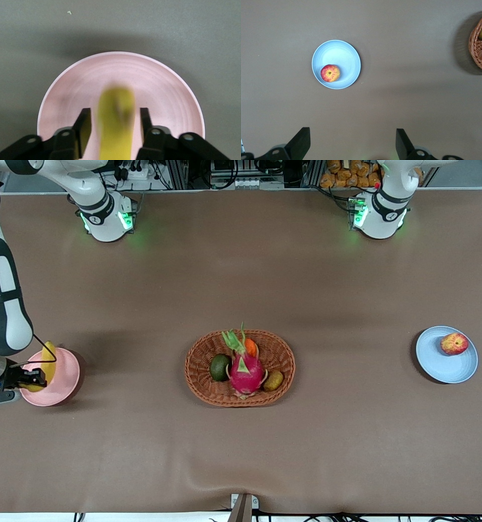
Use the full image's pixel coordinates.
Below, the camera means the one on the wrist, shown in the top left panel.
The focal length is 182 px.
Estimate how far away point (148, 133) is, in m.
0.117
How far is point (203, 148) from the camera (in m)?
0.101
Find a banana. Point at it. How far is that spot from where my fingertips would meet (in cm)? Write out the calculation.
Where the fingertips would meet: at (115, 121), depth: about 16.4 cm
Banana: at (115, 127), depth: about 20.5 cm
Ahead = object depth - fingertip depth = 20.5 - 16.4 = 4.1 cm
Right of the fingertips: about -0.2 cm
Down from the fingertips: about 2.2 cm
Total distance = sqrt(ahead^2 + right^2 + down^2) = sqrt(4.1^2 + (-0.2)^2 + 2.2^2) = 4.7 cm
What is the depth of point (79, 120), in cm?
13.9
